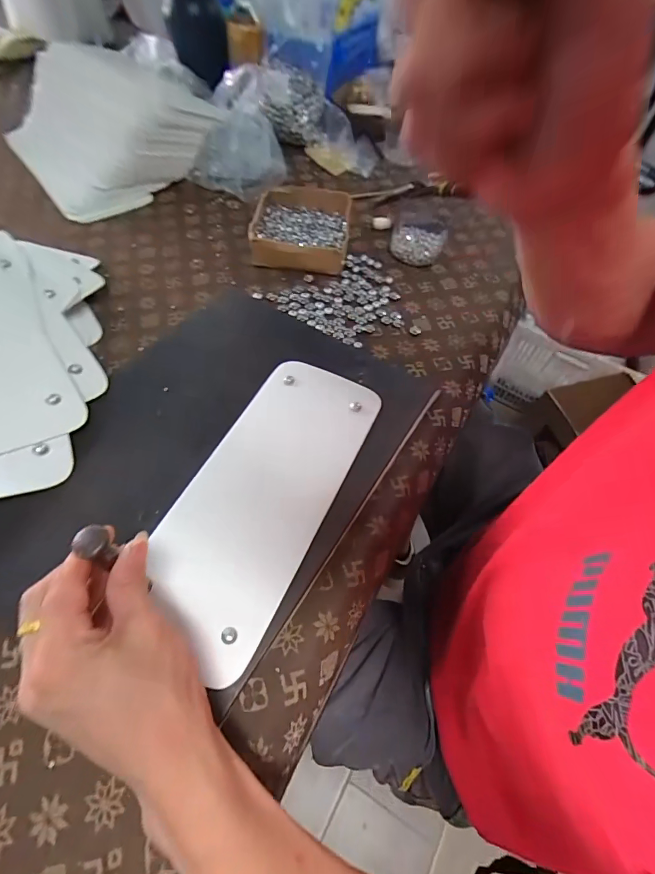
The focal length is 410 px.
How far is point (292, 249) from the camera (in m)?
0.56
